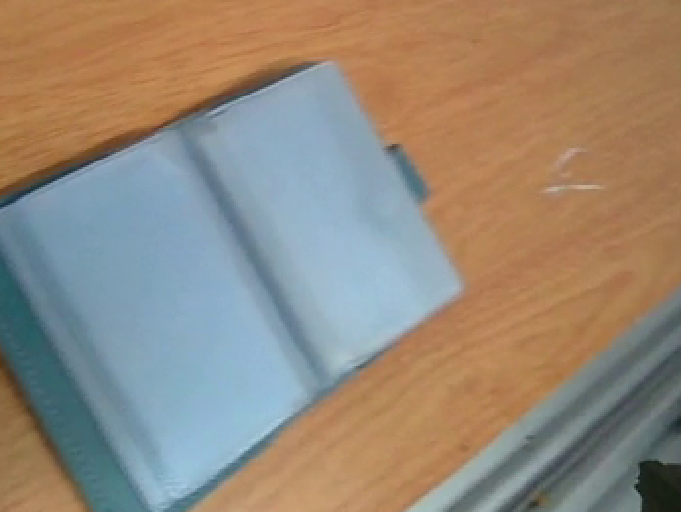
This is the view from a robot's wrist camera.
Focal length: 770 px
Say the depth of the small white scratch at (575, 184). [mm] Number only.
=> 378
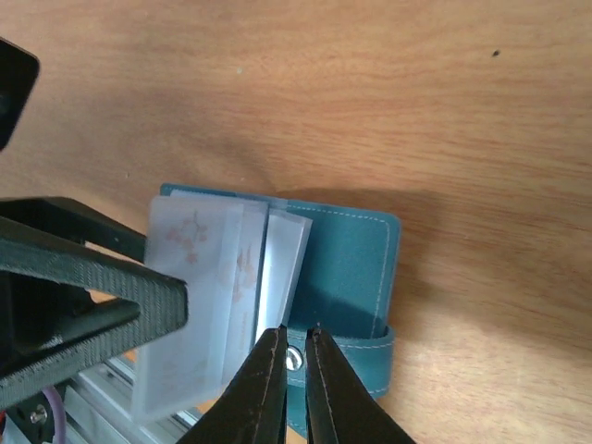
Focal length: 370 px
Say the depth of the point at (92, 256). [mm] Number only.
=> 116
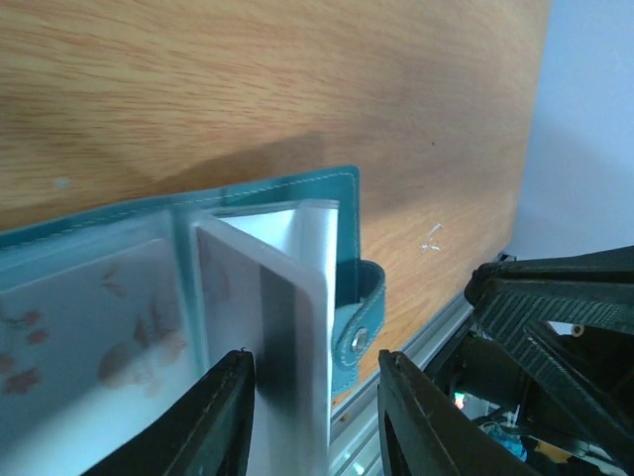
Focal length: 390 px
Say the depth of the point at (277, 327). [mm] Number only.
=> 79
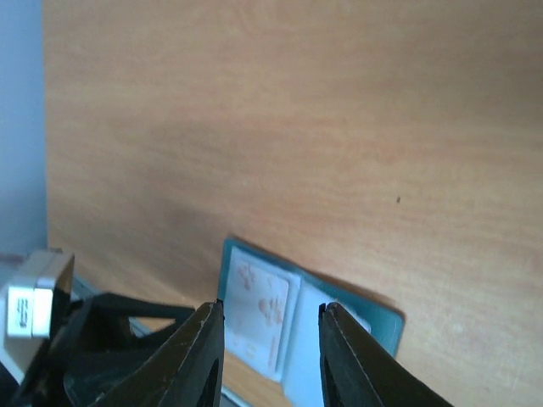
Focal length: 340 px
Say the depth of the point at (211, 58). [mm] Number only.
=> 295
